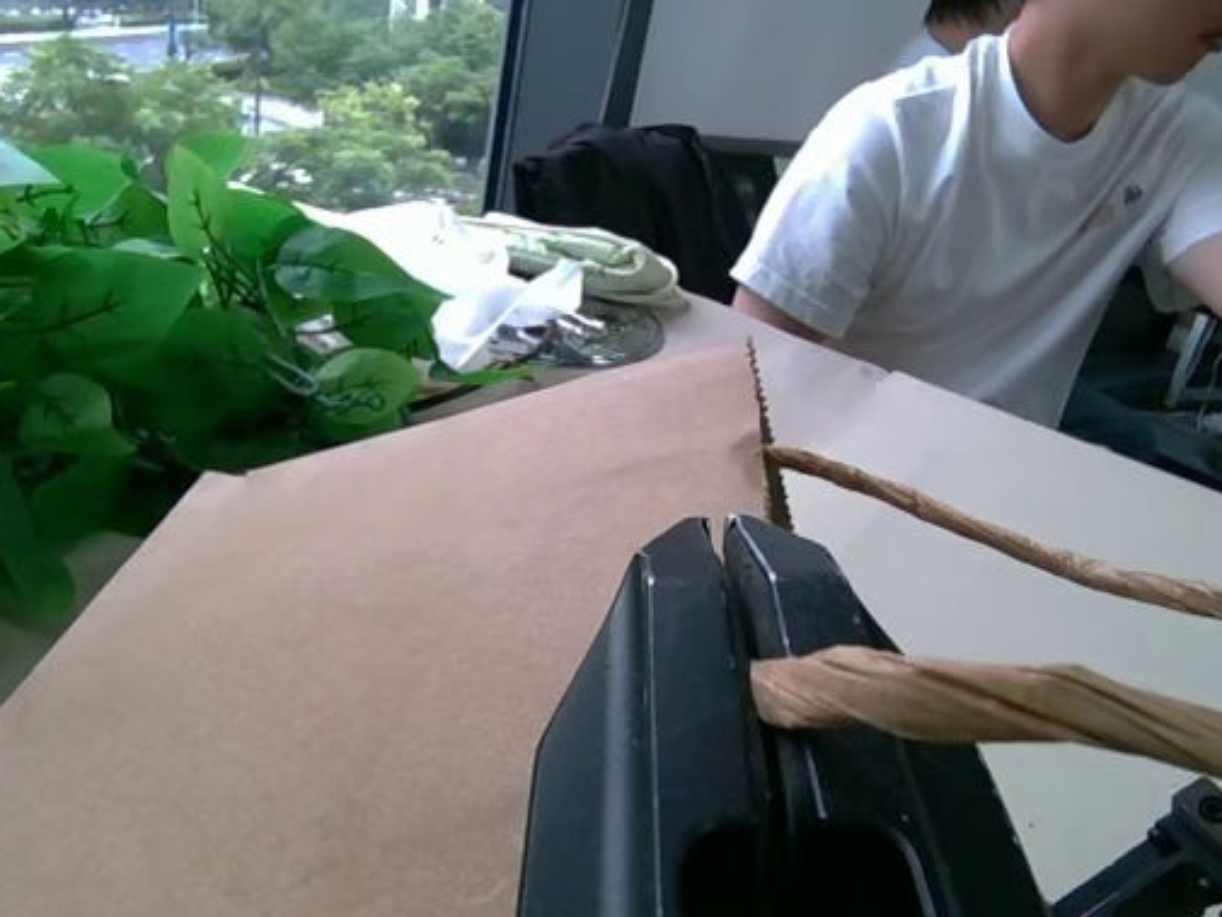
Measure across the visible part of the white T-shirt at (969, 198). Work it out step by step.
Actual span ≈ 31.3 cm
Edges: (821, 124), (1122, 275)
Apparent span = √((1122 − 821)² + (275 − 124)²) = 337 px
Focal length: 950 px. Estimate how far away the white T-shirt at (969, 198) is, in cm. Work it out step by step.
Distance from the camera = focal length × actual span ÷ apparent span = 950 × 31.3 ÷ 337 = 88.2 cm
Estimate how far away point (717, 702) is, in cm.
6.4
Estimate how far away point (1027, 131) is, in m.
0.826
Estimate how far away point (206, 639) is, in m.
0.164
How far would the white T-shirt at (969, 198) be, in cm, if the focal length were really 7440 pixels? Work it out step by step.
Distance from the camera = focal length × actual span ÷ apparent span = 7440 × 31.3 ÷ 337 = 691.0 cm
